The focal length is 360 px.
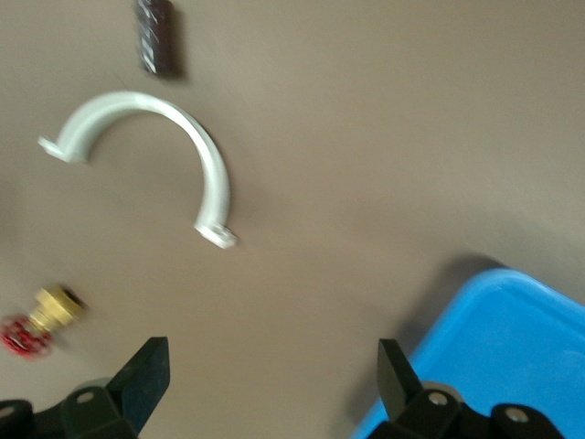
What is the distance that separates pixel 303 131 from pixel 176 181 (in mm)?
132

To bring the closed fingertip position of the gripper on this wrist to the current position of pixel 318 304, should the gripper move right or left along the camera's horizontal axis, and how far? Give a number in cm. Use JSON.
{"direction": "right", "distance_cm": 3.3}

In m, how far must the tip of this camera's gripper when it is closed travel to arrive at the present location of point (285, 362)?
0.221

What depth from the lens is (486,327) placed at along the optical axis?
12.94 inches

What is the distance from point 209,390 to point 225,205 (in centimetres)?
21.1

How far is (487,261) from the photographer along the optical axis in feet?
1.041

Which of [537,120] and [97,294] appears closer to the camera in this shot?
[537,120]

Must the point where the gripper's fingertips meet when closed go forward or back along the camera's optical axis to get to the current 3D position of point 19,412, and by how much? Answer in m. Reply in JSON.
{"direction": "back", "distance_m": 0.067}

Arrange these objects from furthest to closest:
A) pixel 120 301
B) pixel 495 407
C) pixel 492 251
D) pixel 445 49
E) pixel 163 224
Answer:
pixel 120 301
pixel 163 224
pixel 492 251
pixel 445 49
pixel 495 407

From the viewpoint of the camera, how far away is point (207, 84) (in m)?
0.322

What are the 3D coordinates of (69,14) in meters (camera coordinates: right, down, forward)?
(-0.209, -0.194, 0.327)

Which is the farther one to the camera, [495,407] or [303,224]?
[303,224]

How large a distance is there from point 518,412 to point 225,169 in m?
0.290

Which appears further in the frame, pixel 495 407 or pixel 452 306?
pixel 452 306

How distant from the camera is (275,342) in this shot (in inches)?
14.40

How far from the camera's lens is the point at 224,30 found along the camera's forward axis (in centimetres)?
31.0

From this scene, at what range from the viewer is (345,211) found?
327 millimetres

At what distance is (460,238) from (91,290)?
382 mm

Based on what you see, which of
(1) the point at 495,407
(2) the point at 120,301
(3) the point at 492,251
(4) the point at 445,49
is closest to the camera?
(1) the point at 495,407

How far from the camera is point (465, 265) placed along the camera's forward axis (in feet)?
1.053

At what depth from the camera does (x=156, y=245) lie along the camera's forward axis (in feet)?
1.189

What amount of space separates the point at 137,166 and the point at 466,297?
1.068 ft

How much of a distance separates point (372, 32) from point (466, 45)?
7.6 centimetres

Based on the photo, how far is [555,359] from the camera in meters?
0.325

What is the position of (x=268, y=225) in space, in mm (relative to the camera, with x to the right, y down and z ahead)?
(-26, 2, 341)

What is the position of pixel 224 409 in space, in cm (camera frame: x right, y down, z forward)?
(-7.9, 20.7, 39.3)

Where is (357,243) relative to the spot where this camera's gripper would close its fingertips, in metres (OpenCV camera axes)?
(0.069, -0.043, 0.168)
